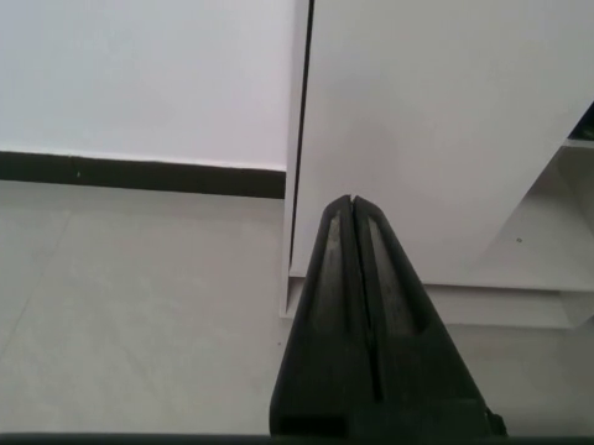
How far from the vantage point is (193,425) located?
560 mm

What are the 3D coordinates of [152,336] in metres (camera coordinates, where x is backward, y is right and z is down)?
(-0.651, -0.232, 0.184)

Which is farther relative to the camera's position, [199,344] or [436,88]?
[199,344]

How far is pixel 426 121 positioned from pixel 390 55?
0.08 meters

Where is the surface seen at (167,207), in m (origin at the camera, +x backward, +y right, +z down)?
(-0.799, -0.254, -0.031)

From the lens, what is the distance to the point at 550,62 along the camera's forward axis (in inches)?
12.75

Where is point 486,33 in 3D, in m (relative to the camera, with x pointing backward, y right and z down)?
(-0.309, 0.151, -0.150)

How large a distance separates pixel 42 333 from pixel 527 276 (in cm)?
76.7

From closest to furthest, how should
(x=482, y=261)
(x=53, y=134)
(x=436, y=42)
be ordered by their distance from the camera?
(x=436, y=42)
(x=482, y=261)
(x=53, y=134)

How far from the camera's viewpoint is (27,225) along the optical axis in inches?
29.87

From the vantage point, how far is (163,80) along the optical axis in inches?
26.08

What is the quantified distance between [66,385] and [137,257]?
0.23 m

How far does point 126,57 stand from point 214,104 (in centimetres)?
14.7

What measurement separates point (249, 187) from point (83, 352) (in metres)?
0.40

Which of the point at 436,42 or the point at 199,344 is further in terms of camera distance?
the point at 199,344

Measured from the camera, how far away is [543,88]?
1.121ft

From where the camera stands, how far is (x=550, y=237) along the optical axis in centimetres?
63.8

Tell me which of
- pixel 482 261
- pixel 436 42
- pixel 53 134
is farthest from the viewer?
pixel 53 134

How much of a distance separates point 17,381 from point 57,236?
25.8 cm

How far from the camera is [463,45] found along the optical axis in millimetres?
317

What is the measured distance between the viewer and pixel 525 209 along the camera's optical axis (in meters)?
0.67

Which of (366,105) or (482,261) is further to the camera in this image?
(482,261)

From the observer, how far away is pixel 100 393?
1.948ft
